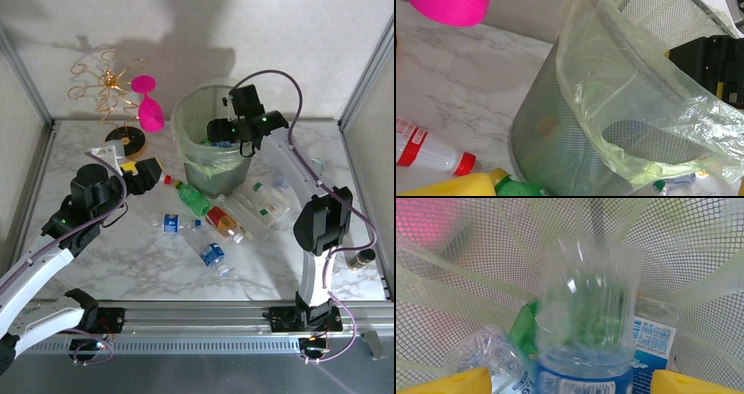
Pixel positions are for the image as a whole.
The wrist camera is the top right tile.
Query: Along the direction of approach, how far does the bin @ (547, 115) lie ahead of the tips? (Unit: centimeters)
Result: I'd say 23.1 centimeters.
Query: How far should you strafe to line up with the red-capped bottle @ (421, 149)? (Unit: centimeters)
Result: I'd say 21.9 centimeters left.
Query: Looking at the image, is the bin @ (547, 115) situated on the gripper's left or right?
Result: It's left for the bin @ (547, 115).
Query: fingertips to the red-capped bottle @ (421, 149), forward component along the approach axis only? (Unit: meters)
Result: Approximately 0.180 meters.
